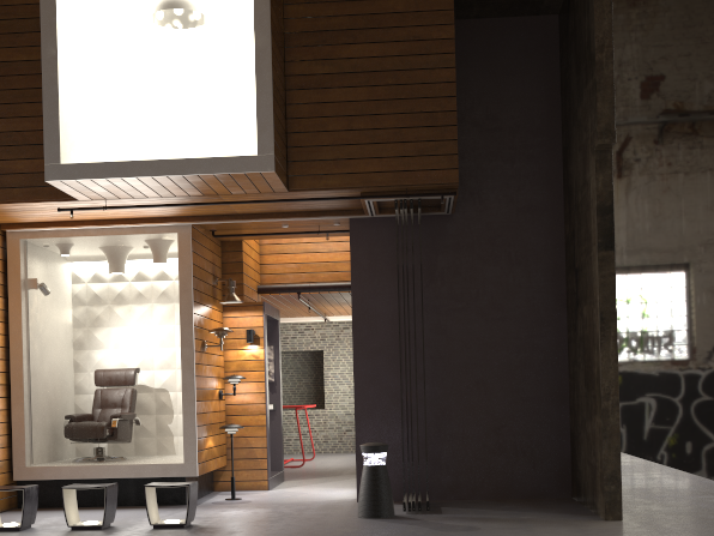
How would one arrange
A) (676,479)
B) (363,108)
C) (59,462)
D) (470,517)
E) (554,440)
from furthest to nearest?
1. (676,479)
2. (59,462)
3. (554,440)
4. (363,108)
5. (470,517)

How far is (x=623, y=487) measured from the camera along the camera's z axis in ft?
39.2

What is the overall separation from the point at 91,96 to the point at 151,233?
1699 millimetres

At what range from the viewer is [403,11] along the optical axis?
10214 millimetres

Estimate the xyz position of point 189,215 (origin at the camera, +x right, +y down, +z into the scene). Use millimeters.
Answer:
(-1743, -542, 11188)

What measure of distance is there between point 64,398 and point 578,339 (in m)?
6.12

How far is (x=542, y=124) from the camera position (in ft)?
37.5

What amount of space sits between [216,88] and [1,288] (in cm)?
314

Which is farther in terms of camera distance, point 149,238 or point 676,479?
point 676,479

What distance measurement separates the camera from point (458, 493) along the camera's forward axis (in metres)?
11.0

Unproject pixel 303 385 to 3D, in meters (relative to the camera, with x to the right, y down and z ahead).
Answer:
(-1.09, 2.40, 21.59)

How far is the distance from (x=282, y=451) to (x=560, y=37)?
631cm

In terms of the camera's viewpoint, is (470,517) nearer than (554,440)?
Yes

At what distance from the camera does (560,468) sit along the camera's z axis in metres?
11.0

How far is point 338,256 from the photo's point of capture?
14.4m

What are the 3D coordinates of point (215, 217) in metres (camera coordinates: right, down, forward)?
(-1.49, -0.52, 11.23)

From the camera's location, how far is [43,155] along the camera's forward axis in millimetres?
10272

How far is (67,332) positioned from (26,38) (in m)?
3.85

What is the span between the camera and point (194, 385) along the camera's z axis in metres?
11.2

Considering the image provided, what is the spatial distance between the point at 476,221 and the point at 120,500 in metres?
4.87

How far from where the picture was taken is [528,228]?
11.3 metres

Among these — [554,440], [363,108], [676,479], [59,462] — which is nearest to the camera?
[363,108]

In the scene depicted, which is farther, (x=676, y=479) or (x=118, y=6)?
(x=676, y=479)
